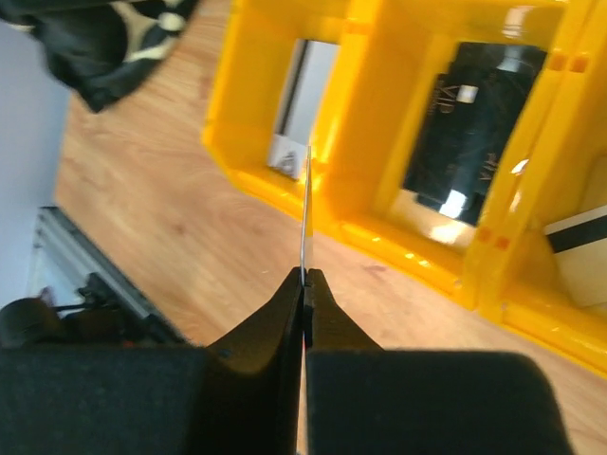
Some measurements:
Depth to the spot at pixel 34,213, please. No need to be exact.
74 cm.
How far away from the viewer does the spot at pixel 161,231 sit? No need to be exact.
52 cm.
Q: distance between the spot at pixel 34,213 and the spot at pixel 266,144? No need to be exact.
57 cm.
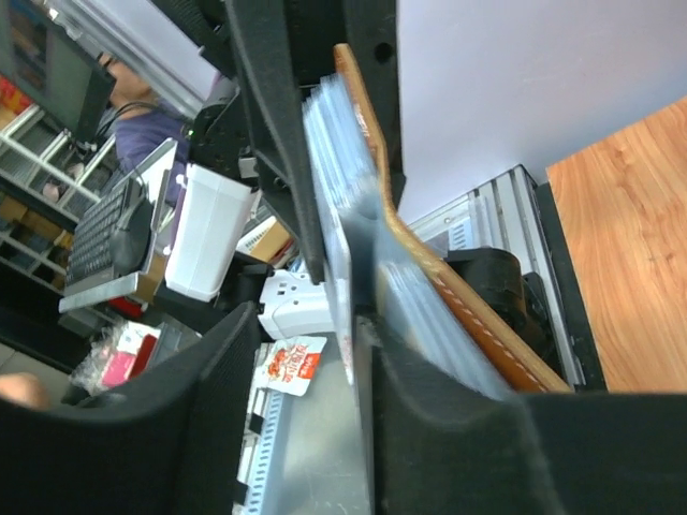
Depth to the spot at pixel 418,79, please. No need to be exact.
62 cm.
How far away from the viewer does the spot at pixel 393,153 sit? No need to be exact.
19 cm.
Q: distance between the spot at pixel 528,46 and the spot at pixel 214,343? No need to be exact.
60 cm.
